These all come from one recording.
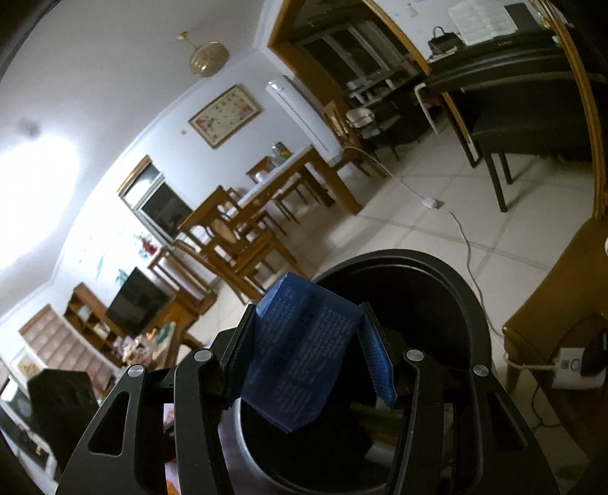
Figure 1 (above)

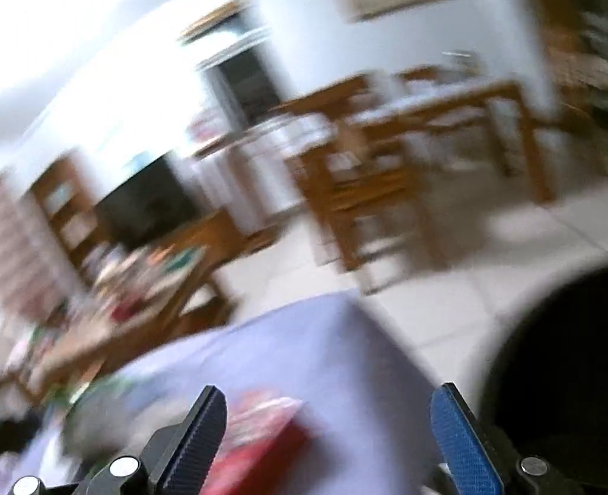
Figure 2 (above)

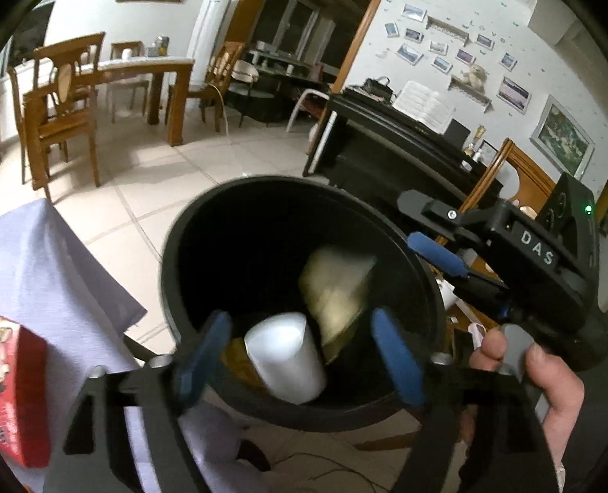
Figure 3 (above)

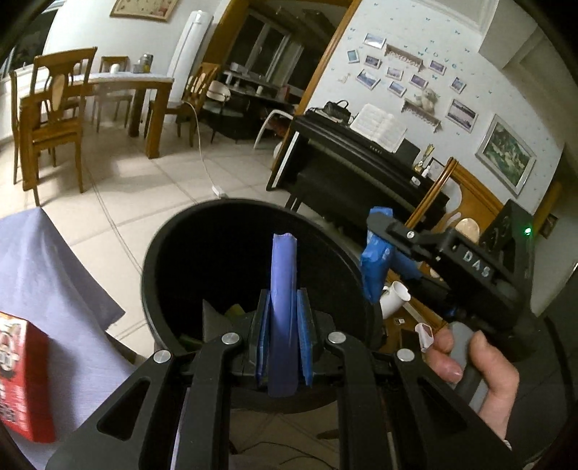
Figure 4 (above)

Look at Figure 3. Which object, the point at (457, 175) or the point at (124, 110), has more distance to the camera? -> the point at (124, 110)
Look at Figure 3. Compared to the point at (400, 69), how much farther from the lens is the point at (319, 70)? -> ~1.97 m
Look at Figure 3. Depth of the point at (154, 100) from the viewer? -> ~1.81 m
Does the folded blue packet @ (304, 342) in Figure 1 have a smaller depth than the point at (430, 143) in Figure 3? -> yes
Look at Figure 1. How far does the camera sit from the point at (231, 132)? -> ~3.18 m
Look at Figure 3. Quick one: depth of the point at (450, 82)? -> ~1.27 m
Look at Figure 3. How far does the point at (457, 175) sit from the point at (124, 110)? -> ~3.58 m
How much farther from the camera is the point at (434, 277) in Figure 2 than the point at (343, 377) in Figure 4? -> 1.60 m
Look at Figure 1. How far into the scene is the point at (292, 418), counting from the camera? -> ~0.10 m
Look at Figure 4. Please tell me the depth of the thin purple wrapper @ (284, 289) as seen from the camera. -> ~0.12 m
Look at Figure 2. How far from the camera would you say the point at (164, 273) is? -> ~2.18 m
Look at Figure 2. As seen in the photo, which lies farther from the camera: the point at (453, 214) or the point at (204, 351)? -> the point at (453, 214)
